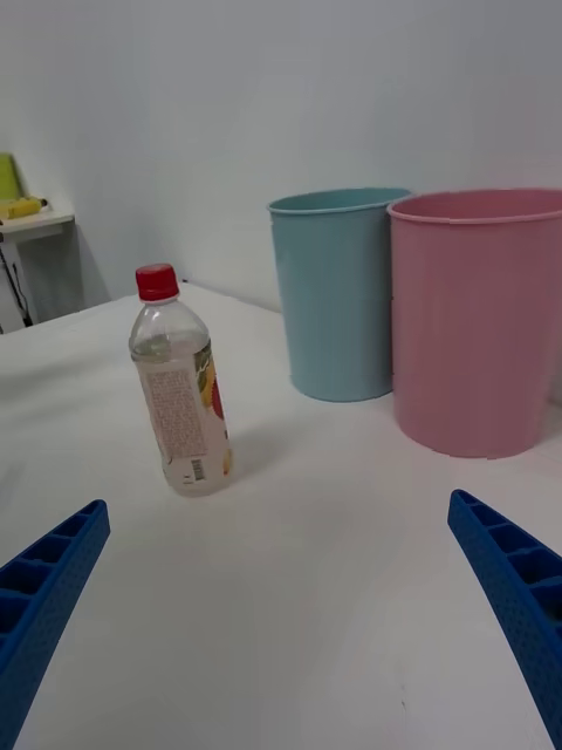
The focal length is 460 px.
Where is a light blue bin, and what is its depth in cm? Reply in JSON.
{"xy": [335, 294], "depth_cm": 48.3}
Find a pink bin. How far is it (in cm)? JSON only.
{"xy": [480, 319], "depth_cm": 37.2}
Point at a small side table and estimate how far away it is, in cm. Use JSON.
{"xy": [28, 224], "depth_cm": 152.1}
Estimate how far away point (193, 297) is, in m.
0.981
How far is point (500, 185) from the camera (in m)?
0.474
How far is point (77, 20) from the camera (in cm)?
105.6
